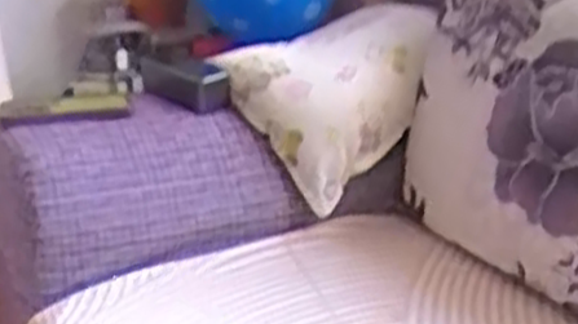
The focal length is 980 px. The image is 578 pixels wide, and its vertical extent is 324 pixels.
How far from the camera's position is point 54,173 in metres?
1.09

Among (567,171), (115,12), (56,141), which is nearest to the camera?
(567,171)

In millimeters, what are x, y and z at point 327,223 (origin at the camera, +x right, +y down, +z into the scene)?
(47, 75, 1195)

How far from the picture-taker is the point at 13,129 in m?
1.12

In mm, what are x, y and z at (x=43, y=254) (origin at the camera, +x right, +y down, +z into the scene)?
(-272, 103, 1074)

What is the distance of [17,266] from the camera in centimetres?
110.7

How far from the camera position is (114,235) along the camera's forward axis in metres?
1.11

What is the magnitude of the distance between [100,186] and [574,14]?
21.83 inches

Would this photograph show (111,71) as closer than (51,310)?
No

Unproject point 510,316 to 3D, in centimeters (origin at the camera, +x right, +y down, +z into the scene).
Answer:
(24.6, 17.2, 110.8)

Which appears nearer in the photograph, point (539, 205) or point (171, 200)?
point (539, 205)

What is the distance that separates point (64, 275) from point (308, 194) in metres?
0.31

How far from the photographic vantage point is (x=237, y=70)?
4.117 feet

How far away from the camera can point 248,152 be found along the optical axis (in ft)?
3.96

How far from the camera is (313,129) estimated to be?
3.889 feet

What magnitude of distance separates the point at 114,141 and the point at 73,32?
0.33 metres

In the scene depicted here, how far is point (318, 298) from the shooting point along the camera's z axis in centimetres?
110.3

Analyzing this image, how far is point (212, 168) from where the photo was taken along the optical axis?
1185 mm

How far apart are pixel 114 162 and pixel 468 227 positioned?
1.389ft

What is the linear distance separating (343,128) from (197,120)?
185 millimetres

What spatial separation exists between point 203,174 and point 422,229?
0.934 ft

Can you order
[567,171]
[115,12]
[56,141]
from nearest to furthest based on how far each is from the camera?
[567,171] < [56,141] < [115,12]

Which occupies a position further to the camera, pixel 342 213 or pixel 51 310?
pixel 342 213
